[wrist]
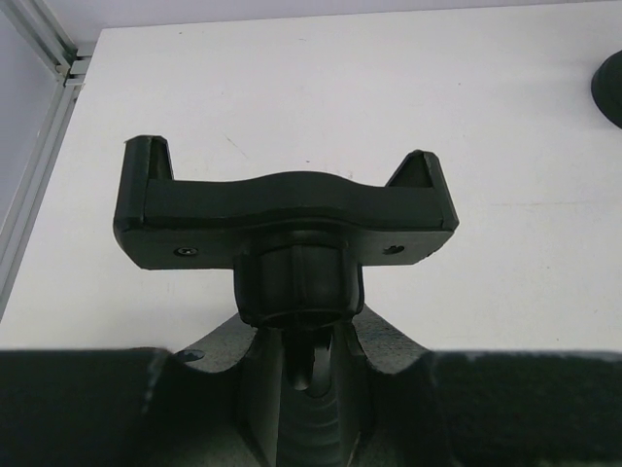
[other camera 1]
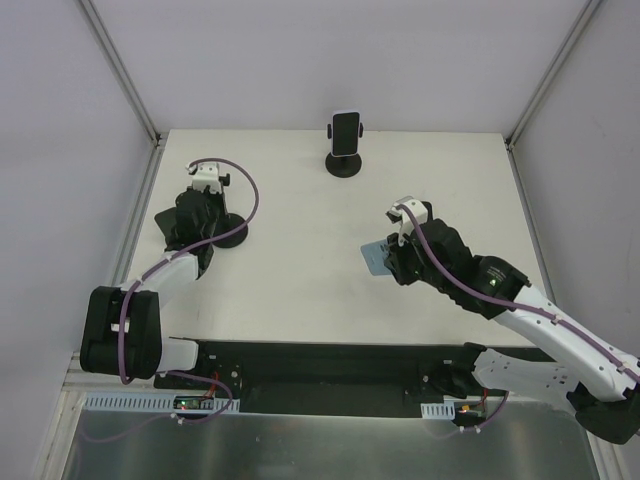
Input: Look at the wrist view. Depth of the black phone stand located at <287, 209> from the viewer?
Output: 3.2 in
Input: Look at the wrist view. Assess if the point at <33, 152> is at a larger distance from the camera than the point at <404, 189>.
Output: yep
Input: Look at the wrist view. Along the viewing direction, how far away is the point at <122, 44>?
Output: 17.2 in
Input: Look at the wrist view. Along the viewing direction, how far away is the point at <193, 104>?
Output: 15.3 in
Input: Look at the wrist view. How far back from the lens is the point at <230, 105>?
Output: 15.1 in
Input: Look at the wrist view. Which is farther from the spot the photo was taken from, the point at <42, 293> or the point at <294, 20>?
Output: the point at <294, 20>
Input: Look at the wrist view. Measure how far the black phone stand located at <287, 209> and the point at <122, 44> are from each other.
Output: 18.5 in
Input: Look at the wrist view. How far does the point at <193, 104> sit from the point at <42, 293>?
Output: 8.7 in
